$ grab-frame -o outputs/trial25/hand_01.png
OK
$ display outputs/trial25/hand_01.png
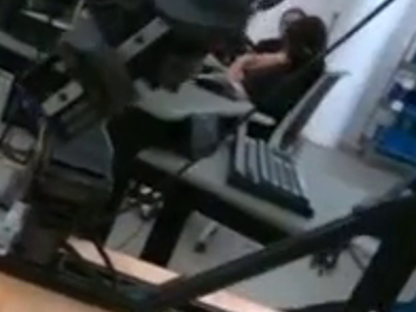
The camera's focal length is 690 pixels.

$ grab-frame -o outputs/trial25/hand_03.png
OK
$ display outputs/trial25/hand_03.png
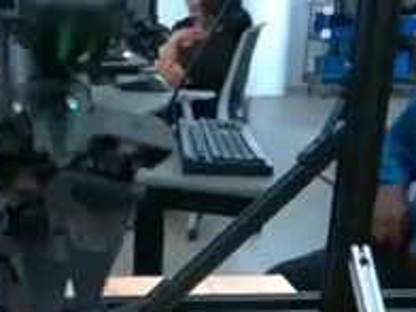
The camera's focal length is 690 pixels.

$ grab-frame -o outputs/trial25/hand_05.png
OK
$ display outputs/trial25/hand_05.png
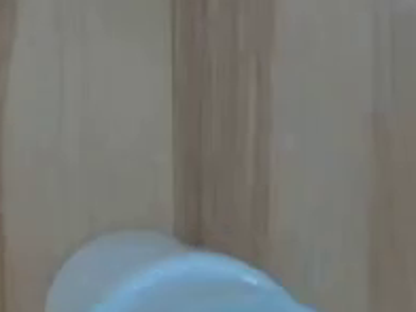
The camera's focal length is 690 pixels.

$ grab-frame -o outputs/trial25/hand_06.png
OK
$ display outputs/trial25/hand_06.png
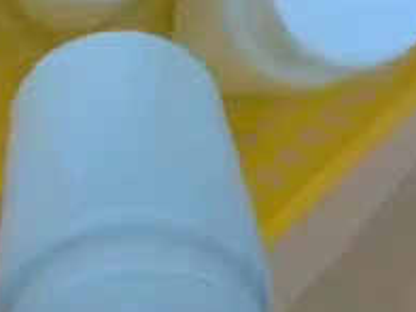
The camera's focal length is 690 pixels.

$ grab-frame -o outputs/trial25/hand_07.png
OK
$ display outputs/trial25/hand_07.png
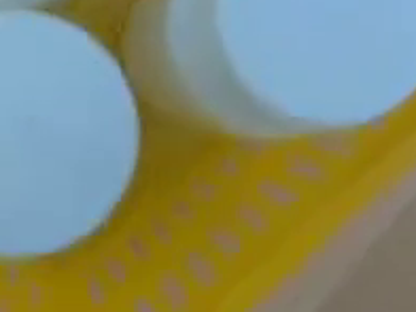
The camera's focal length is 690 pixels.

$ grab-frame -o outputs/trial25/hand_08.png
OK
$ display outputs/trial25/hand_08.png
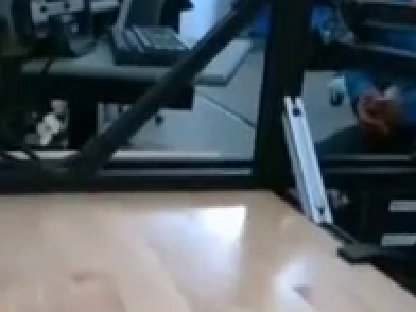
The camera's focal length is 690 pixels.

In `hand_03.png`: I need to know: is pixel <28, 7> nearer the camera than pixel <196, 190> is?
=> Yep
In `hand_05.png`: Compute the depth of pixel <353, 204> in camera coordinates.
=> About 0.17 meters from the camera.
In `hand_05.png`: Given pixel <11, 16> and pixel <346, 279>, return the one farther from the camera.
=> Pixel <346, 279> sits farther back.
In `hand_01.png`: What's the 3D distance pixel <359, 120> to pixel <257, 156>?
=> Straight line: 3.83 meters.
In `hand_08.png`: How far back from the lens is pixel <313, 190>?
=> Around 0.78 meters.
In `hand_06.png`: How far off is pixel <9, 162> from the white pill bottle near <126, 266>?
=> Around 0.04 meters.
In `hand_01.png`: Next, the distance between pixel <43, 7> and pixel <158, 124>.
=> Just about 0.36 meters.
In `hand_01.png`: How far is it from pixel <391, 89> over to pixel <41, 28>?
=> Roughly 4.02 meters in a straight line.
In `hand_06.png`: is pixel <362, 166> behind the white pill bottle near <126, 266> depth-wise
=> Yep
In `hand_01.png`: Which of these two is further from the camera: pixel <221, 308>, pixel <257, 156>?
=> Farther: pixel <257, 156>
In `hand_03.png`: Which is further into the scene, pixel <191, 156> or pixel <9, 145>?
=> I'd go with pixel <191, 156>.
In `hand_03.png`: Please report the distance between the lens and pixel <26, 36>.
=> 0.42 meters, roughly.
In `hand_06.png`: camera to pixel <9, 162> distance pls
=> 0.11 meters or so.
